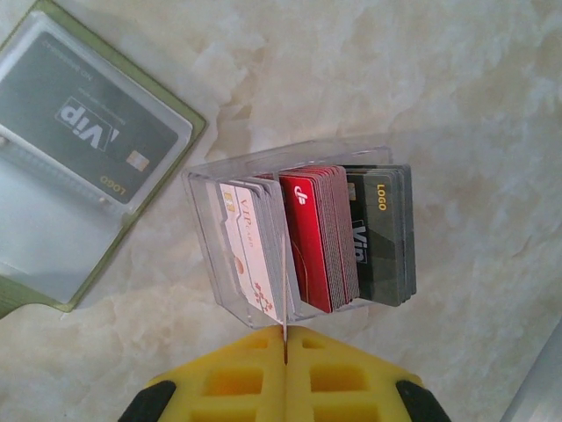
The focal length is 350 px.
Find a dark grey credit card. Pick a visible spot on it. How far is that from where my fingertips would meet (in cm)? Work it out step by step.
Where the fingertips would meet: at (283, 345), depth ≈ 9.3 cm
Dark grey credit card: at (59, 105), depth ≈ 18.7 cm
Ahead = object depth − fingertip depth = 18.7 − 9.3 = 9.4 cm
Right of the fingertips ≈ -12.2 cm
Down from the fingertips ≈ -9.5 cm
Distance = √(ahead² + right² + down²) = √(9.4² + (-12.2)² + (-9.5)²) = 18.1 cm
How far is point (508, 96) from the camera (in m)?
0.287
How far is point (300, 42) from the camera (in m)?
0.226
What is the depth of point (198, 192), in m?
0.218
